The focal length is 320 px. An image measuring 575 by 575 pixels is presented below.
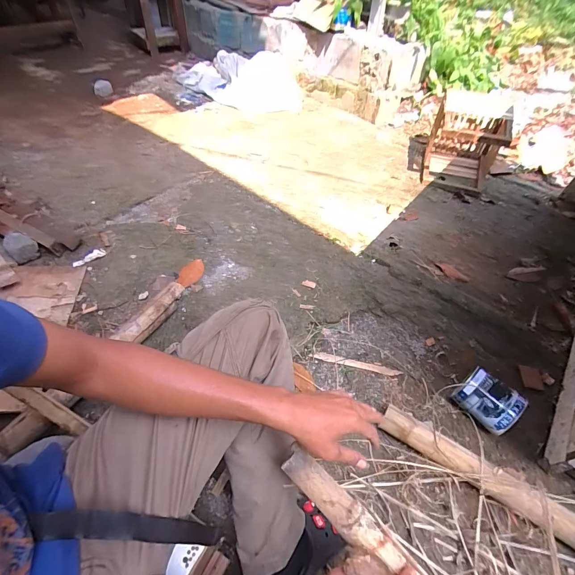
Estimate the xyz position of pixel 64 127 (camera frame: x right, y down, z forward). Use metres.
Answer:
(-1.211, -0.871, 1.729)

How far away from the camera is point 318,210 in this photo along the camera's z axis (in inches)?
53.62

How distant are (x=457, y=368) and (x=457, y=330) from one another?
4.97 inches

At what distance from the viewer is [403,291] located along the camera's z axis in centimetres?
106.3

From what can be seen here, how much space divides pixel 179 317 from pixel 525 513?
0.94 meters

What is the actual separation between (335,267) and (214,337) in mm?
706

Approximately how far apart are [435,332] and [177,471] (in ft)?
2.75

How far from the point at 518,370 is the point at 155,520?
962 millimetres

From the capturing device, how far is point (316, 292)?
40.66 inches

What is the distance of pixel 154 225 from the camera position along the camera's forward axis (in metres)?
1.24

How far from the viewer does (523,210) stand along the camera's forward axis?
1393 mm

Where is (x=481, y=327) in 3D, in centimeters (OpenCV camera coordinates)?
(59.6, 12.2, 97.8)

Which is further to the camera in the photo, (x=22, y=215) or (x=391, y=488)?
(x=22, y=215)

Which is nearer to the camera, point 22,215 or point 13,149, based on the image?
point 22,215

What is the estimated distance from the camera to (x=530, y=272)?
3.725ft

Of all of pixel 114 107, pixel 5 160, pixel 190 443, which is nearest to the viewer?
pixel 190 443

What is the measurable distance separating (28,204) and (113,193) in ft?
0.98

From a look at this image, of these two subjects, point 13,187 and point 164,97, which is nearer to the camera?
point 13,187

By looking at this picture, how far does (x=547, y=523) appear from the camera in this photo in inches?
22.85

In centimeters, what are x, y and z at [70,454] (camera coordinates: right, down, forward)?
(-28.1, 21.5, 41.1)

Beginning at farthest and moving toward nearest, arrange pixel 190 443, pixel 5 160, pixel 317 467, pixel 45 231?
pixel 5 160
pixel 45 231
pixel 317 467
pixel 190 443

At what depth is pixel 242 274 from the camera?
3.555 feet

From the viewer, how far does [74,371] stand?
34.1cm
